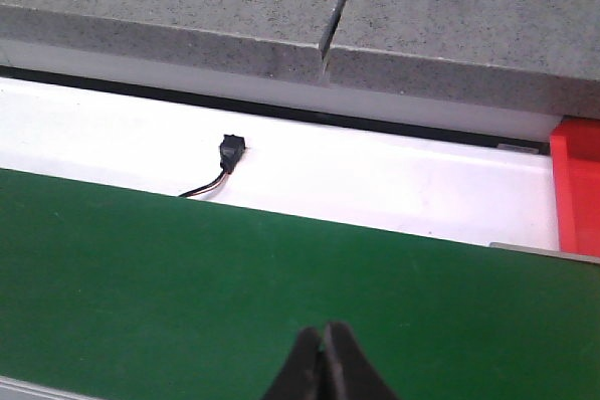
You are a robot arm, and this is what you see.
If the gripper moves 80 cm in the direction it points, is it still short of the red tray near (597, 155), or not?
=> nope
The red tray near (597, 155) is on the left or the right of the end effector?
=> My answer: right.
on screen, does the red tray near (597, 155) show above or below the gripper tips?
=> The red tray near (597, 155) appears above the gripper tips in the 2D image.
